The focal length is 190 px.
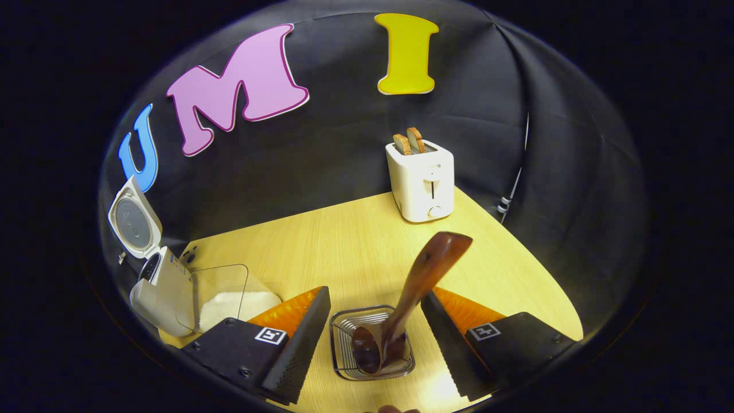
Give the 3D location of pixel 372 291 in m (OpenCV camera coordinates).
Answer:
(0.007, 0.154, 0.288)

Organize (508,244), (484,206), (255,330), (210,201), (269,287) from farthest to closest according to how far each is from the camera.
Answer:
1. (484,206)
2. (210,201)
3. (269,287)
4. (508,244)
5. (255,330)

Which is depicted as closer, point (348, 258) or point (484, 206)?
point (348, 258)

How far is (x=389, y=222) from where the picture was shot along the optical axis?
0.45 metres

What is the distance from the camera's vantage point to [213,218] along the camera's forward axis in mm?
476

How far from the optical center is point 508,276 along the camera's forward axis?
9.04 inches

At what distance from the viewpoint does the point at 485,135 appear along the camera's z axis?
1.379 feet

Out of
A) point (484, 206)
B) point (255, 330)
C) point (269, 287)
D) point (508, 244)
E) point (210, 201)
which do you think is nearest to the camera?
point (255, 330)

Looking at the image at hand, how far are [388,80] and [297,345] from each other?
50.0 centimetres

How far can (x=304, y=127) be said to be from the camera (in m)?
0.37

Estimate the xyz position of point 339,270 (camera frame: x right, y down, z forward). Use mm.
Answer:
(-56, 131, 344)

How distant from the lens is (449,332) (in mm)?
73

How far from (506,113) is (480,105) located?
94 millimetres

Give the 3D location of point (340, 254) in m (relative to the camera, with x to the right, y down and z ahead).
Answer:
(-0.060, 0.103, 0.384)

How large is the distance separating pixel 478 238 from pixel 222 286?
1.821 ft

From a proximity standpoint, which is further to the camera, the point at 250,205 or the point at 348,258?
the point at 250,205

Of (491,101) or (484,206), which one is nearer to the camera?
(491,101)

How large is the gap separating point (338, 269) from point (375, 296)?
10.4cm

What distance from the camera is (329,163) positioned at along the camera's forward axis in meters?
0.46

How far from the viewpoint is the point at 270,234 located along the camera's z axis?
0.50m

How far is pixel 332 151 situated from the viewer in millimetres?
439

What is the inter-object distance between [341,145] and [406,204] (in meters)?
0.23

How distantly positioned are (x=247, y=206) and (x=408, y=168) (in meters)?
0.48
